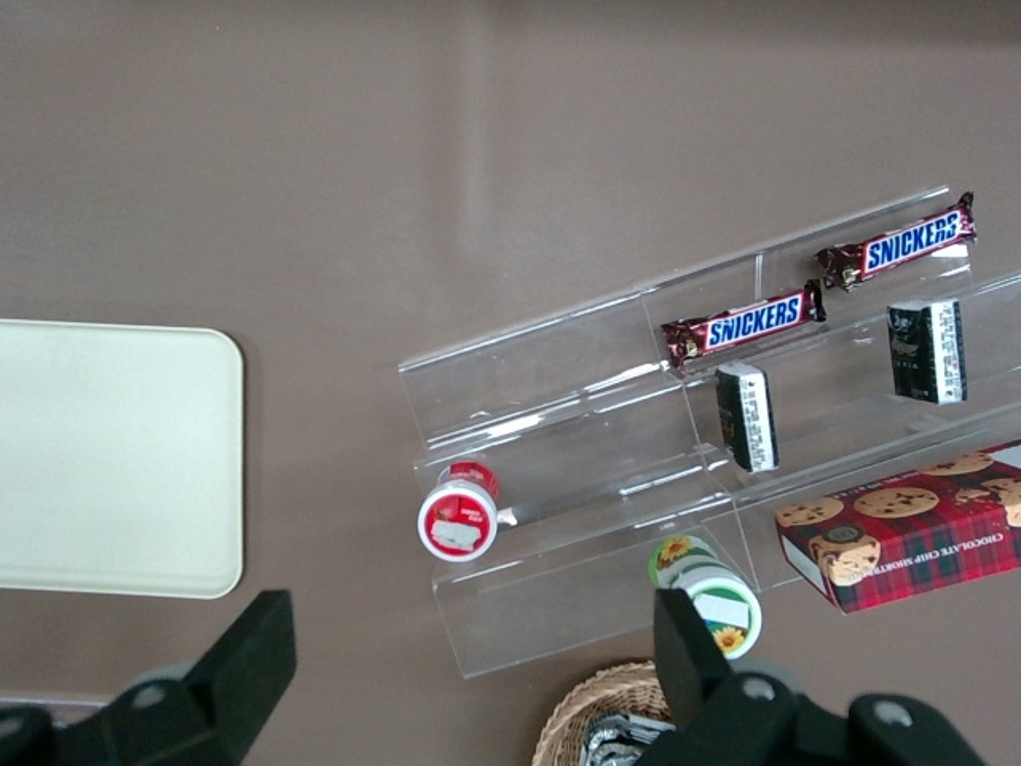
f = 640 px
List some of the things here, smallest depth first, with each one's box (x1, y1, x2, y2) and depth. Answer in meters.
1. green white round container: [649, 535, 763, 659], 0.345 m
2. small black box: [887, 298, 967, 404], 0.429 m
3. red white round container: [418, 461, 498, 562], 0.436 m
4. small black box: [716, 362, 779, 472], 0.440 m
5. candy bar: [660, 279, 826, 367], 0.506 m
6. clear acrylic display rack: [399, 187, 1021, 677], 0.589 m
7. wicker basket: [531, 661, 670, 766], 0.605 m

